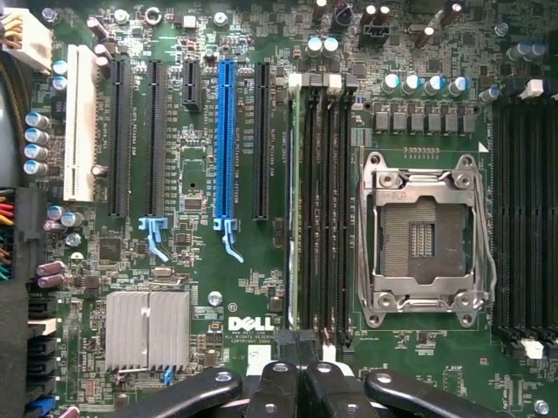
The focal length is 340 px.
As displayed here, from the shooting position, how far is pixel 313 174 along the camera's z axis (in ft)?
0.654

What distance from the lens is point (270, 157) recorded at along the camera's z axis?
202 mm

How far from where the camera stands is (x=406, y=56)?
8.11 inches

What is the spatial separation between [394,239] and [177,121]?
5.70 inches

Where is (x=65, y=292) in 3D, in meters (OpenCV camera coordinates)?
(-0.123, 0.046, 0.197)

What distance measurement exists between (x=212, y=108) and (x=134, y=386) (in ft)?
0.552

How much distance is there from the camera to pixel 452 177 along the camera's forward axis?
200 mm

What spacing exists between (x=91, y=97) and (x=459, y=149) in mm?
217

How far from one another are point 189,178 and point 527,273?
0.209 metres

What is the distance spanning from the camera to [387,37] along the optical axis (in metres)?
0.196

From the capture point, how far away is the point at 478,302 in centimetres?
20.0

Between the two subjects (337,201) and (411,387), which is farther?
(337,201)

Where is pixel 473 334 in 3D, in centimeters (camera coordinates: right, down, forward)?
(11.7, 7.3, 20.3)

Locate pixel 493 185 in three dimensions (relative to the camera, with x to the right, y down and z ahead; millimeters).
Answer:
(130, -16, 206)

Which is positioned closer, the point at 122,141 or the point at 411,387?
the point at 411,387

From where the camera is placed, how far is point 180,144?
0.201 metres

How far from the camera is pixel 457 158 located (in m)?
0.206

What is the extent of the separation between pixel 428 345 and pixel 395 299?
3.6 centimetres

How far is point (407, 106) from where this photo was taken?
0.672 feet

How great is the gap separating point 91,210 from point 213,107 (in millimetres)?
93
